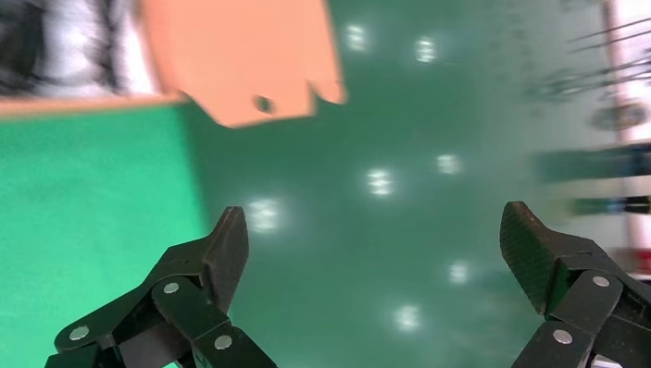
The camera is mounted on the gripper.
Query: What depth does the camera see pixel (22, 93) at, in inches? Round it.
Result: 14 inches.
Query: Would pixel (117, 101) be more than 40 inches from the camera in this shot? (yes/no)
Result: No.
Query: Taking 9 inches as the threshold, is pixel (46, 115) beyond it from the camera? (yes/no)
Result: Yes.
